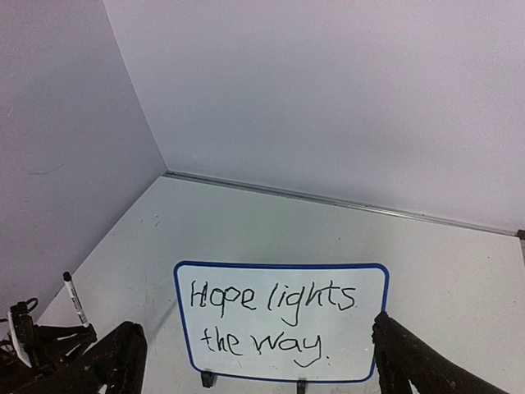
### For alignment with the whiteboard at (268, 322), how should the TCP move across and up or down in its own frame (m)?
Go 0.015 metres to the right and 0.239 metres down.

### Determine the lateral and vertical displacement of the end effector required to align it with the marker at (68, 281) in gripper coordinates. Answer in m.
The sideways and vertical offset from the gripper's axis to the marker at (68, 281) is 0.230 metres to the left and 0.128 metres down.

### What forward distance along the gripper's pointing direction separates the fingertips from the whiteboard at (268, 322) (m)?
Roughly 0.197 metres ahead of the tips.

